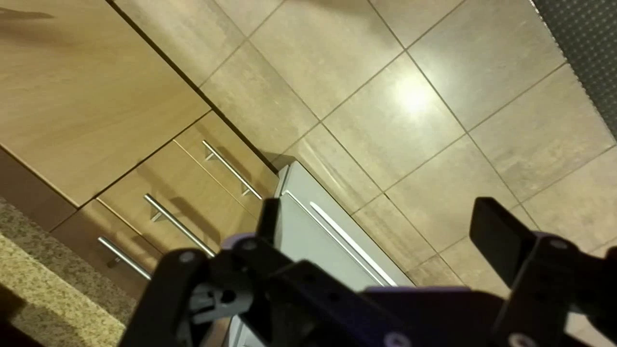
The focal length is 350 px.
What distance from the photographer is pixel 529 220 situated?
4.411ft

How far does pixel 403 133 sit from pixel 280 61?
0.484 meters

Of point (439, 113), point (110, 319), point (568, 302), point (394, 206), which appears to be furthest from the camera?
point (394, 206)

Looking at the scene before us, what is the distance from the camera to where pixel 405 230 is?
54.80 inches

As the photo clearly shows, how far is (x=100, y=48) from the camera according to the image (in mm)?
847

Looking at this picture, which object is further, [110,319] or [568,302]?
[110,319]

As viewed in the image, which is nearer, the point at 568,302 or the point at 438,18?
the point at 568,302

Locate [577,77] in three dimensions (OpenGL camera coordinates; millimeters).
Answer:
(845, 308, -1123)

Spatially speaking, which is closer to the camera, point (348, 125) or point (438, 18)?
point (438, 18)

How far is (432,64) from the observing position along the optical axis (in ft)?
3.728

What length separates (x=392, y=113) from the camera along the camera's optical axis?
1208 mm

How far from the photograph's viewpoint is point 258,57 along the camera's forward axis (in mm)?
1157

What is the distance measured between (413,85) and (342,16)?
318 mm

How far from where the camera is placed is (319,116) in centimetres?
122.4

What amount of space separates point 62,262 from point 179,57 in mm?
902

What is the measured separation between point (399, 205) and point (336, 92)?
493 mm

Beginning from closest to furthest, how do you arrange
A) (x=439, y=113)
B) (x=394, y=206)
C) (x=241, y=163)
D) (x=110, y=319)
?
(x=110, y=319)
(x=241, y=163)
(x=439, y=113)
(x=394, y=206)

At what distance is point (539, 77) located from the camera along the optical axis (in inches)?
44.67

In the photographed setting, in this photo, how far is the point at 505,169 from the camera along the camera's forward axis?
1.267m

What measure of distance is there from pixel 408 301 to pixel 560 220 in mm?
1546

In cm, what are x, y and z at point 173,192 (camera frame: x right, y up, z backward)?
(-28.7, -3.8, -74.2)

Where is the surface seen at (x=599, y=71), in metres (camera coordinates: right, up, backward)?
(0.897, 0.320, -1.102)

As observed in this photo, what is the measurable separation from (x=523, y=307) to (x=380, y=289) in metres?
0.036
